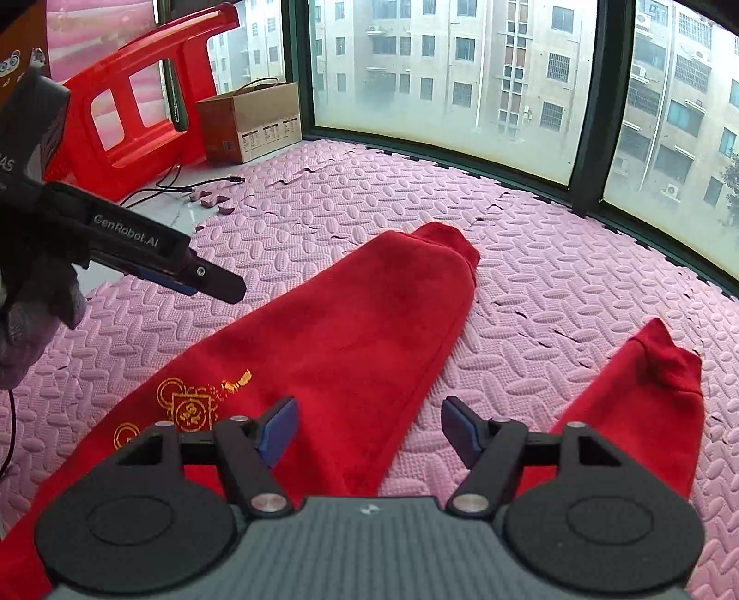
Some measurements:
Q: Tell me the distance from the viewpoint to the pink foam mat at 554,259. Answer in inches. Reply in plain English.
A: The distance from the camera to the pink foam mat at 554,259 is 12.9 in.
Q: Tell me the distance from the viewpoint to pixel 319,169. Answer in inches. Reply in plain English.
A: The distance from the camera to pixel 319,169 is 19.9 in.
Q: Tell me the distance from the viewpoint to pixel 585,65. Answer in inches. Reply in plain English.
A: The distance from the camera to pixel 585,65 is 12.5 in.
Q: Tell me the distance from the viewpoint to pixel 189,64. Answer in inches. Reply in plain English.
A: The distance from the camera to pixel 189,64 is 19.4 in.
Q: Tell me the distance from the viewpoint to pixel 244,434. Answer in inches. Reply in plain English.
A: The distance from the camera to pixel 244,434 is 3.3 in.
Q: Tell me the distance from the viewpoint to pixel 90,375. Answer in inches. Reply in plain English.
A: The distance from the camera to pixel 90,375 is 8.5 in.
